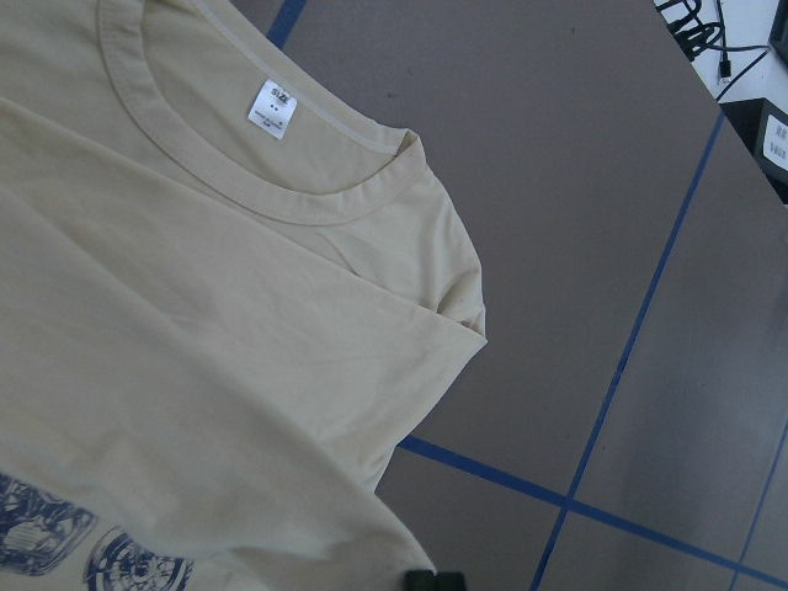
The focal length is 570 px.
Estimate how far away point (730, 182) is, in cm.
59.0
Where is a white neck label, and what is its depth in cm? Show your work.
Position in the image: (272, 107)
Opposite edges: (263, 128), (283, 89)
Size in the image = √((283 − 263)² + (128 − 89)²) = 44 px
Physical size ≈ 2.5 cm
Distance from the camera = focal length × physical size / size in the image = 570 × 2.5 / 44 = 32.4 cm
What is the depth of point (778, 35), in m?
0.792
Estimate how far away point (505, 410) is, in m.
0.441
